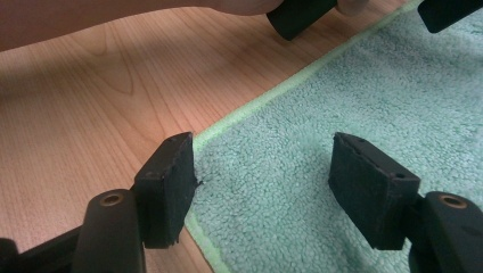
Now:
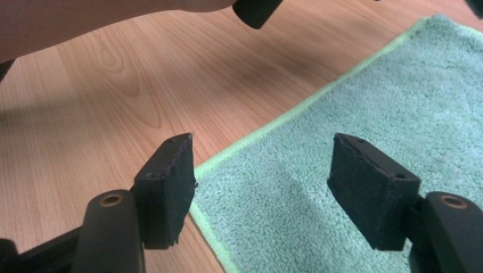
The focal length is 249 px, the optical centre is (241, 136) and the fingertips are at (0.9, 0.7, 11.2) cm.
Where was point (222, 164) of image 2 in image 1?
[210, 142]
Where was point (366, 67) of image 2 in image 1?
[382, 28]
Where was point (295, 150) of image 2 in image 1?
[300, 124]
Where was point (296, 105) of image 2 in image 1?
[300, 71]
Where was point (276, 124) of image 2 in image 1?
[276, 93]
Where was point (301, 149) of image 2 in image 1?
[307, 123]
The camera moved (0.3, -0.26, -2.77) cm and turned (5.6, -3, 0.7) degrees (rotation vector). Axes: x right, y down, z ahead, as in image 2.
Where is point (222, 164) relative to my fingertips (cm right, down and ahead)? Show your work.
Match in image 1: (210, 142)
Lens distortion: small
Corrected for the turn = (210, 142) rotated by (-5.6, 3, -0.7) degrees = (223, 167)
Disparity in y = 167 - 164 = 3 px, too small to triangulate
Depth ≈ 14.5 cm
Right of the camera = (x - centre x) * depth / focal length = (222 - 241) * 14.5 / 249 = -1.1 cm
Down from the camera = (y - centre y) * depth / focal length = (164 - 136) * 14.5 / 249 = 1.6 cm
Offset = (right, down, depth) - fingertips = (-1.1, 1.6, 14.5) - (0.9, 0.7, 11.2) = (-2.0, 0.9, 3.3) cm
Between the fingers? no
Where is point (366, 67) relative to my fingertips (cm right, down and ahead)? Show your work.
Match in image 1: (382, 28)
Lens distortion: small
Corrected for the turn = (382, 28) rotated by (-5.6, 3, -0.7) degrees = (393, 51)
Disparity in x = 393 - 366 = 27 px
Pixels from centre = 393 - 241 = 152 px
Depth = (focal length * move right - pixels from centre * move ahead) / disparity = (249 * 0.3 - 152 * (-2.77)) / 27 = (74.7 - (-421.04)) / 27 = 495.74 / 27 = 18.4 cm
Right of the camera = (x - centre x) * depth / focal length = (366 - 241) * 18.4 / 249 = 9.2 cm
Down from the camera = (y - centre y) * depth / focal length = (67 - 136) * 18.4 / 249 = -5.1 cm
Offset = (right, down, depth) - fingertips = (9.2, -5.1, 18.4) - (0.9, 0.7, 11.2) = (8.3, -5.8, 7.2) cm
Between the fingers? no
